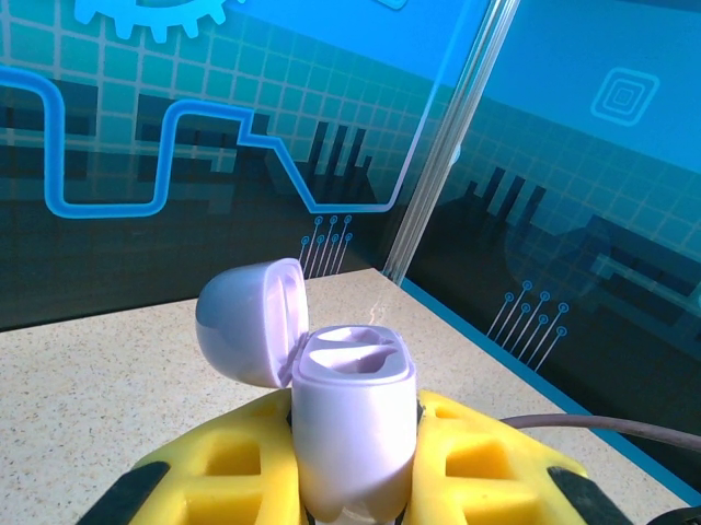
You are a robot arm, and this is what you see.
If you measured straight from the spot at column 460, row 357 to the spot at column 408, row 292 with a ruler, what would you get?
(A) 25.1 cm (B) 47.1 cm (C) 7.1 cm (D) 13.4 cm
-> A
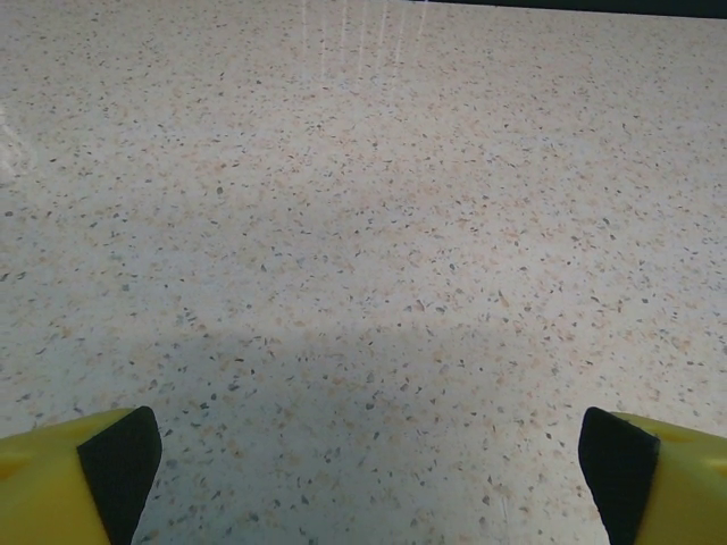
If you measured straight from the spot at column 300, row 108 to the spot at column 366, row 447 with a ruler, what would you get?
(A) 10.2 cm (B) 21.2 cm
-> B
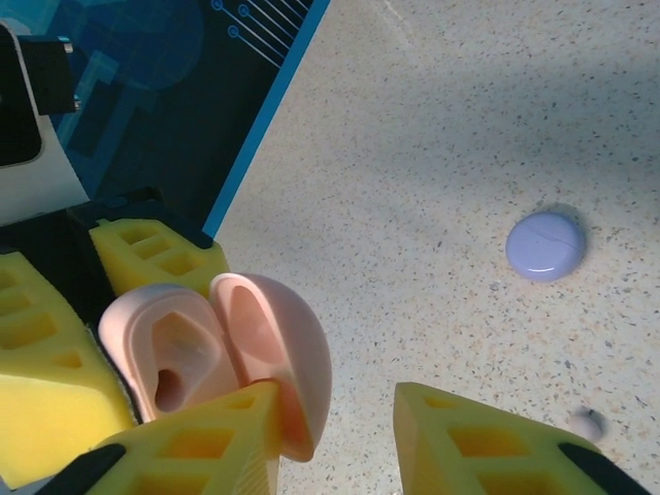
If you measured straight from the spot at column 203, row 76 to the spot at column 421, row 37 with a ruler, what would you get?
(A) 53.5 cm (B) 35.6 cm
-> B
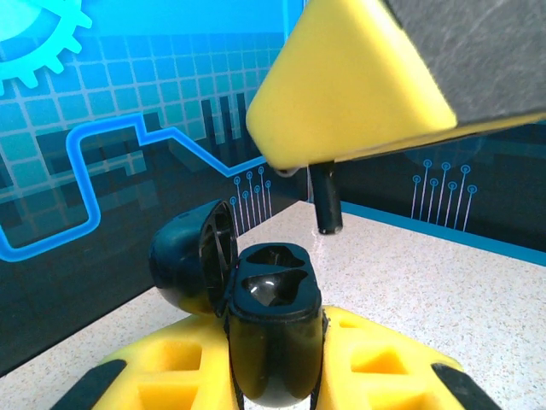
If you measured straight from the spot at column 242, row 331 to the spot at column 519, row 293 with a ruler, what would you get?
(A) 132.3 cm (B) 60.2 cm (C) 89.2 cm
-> B
